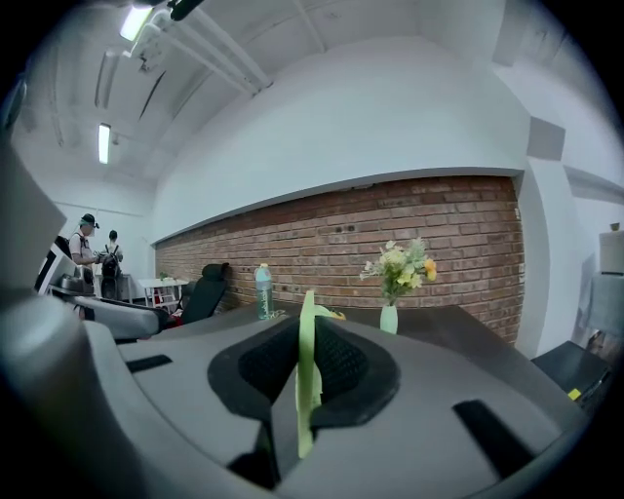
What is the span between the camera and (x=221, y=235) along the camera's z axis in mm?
1301

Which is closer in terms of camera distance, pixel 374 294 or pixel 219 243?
pixel 374 294

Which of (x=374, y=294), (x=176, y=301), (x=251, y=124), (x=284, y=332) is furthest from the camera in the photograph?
(x=176, y=301)

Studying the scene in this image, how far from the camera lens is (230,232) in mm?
1244

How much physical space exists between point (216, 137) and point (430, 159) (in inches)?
79.16

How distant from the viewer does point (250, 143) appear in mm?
1029

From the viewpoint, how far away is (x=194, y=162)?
1.526 meters

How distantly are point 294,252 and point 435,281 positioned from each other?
81.9cm

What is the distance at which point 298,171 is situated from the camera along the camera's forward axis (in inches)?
31.99

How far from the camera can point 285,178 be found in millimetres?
850

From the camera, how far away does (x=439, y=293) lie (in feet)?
1.919

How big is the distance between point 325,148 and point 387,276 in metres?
0.744

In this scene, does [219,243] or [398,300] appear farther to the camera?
[219,243]

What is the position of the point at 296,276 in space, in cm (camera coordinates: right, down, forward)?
(-8.1, 20.3, 93.1)

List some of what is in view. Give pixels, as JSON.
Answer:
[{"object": "fan", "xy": [303, 386]}]

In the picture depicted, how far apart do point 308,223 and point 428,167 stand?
718 mm

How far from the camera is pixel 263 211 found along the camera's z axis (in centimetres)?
108.3

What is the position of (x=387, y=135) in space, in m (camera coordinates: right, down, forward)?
(0.403, -0.563, 0.606)
